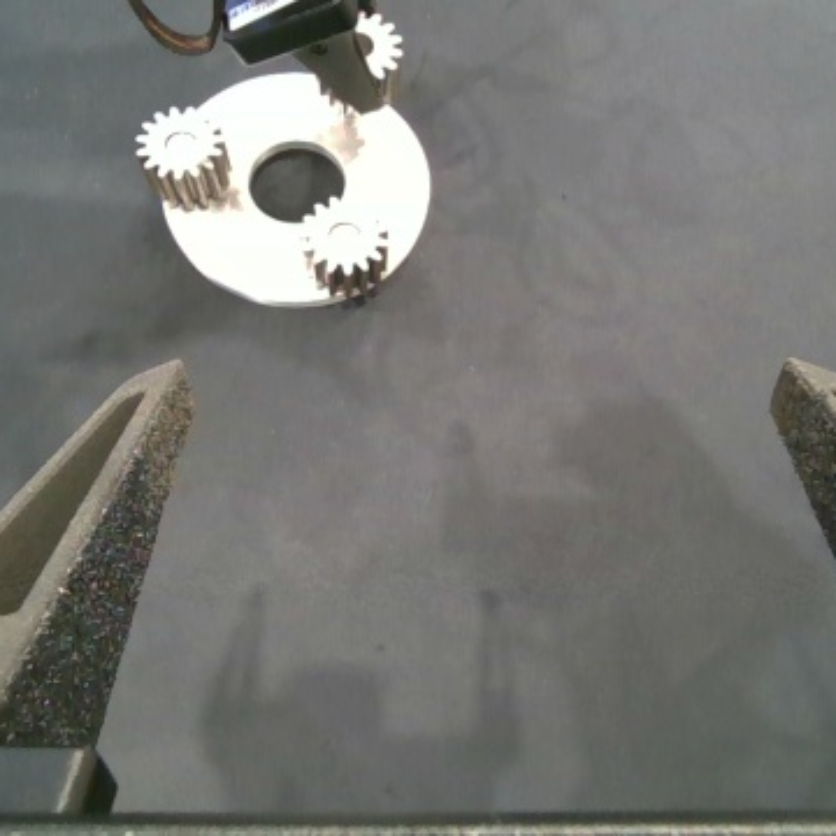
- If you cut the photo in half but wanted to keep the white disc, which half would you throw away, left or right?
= right
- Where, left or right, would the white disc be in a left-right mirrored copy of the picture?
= right
